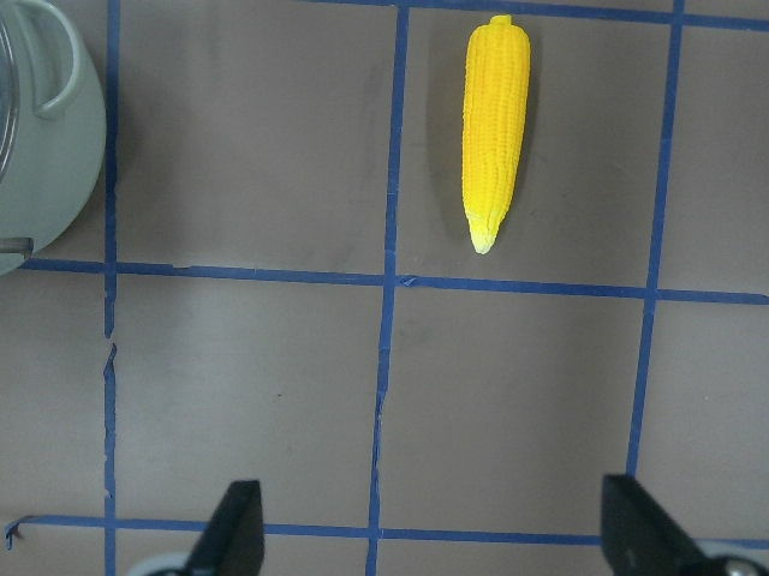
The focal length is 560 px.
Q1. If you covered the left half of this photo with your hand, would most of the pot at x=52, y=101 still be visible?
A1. no

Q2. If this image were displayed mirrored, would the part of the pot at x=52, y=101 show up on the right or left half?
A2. right

